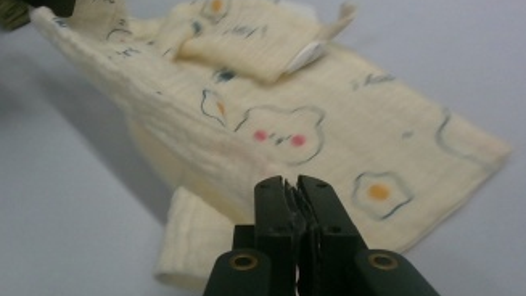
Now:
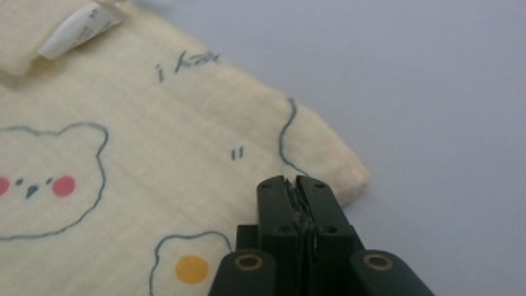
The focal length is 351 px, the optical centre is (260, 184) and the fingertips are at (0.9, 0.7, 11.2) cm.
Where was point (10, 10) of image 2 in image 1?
[266, 45]
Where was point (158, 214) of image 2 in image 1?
[357, 161]
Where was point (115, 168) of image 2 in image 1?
[328, 133]
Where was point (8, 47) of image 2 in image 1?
[269, 67]
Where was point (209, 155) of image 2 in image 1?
[388, 133]
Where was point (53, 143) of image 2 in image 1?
[290, 117]
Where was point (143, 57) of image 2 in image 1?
[343, 74]
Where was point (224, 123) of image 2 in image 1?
[398, 117]
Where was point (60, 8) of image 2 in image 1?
[296, 44]
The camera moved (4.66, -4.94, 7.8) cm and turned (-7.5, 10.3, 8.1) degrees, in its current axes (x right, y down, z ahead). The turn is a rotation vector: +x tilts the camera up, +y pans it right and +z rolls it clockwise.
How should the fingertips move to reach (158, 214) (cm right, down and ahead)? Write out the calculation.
In image 1: (357, 161)
Lens distortion: small
With the camera's turn undone = (357, 161) rotated by (7.5, -10.3, -8.1) degrees = (286, 107)
Shift in x = 286 − 158 = 128 px
Pixels from centre = 286 − 260 = 26 px
Depth = (focal length × move right − pixels from centre × move ahead) ÷ shift = (351 × 4.66 − 26 × 7.8) ÷ 128 = (1635.66 − 202.8) ÷ 128 = 1432.86 ÷ 128 = 11.2 cm
Right of the camera = (x − centre x) × depth ÷ focal length = (158 − 260) × 11.2 ÷ 351 = -3.3 cm
Down from the camera = (y − centre y) × depth ÷ focal length = (214 − 184) × 11.2 ÷ 351 = 1.0 cm
Offset = (right, down, depth) − fingertips = (-3.3, 1.0, 11.2) − (0.9, 0.7, 11.2) = (-4.2, 0.3, 0.0) cm
Between the fingers? maybe
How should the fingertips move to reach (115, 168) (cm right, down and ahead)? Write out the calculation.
In image 1: (328, 133)
Lens distortion: small
With the camera's turn undone = (328, 133) rotated by (7.5, -10.3, -8.1) degrees = (254, 81)
Shift in x = 254 − 115 = 139 px
Pixels from centre = 254 − 260 = -6 px
Depth = (focal length × move right − pixels from centre × move ahead) ÷ shift = (351 × 4.66 − (-6) × 7.8) ÷ 139 = (1635.66 − (-46.8)) ÷ 139 = 1682.46 ÷ 139 = 12.1 cm
Right of the camera = (x − centre x) × depth ÷ focal length = (115 − 260) × 12.1 ÷ 351 = -5.0 cm
Down from the camera = (y − centre y) × depth ÷ focal length = (168 − 184) × 12.1 ÷ 351 = -0.6 cm
Offset = (right, down, depth) − fingertips = (-5.0, -0.6, 12.1) − (0.9, 0.7, 11.2) = (-5.9, -1.3, 0.9) cm
Between the fingers? no
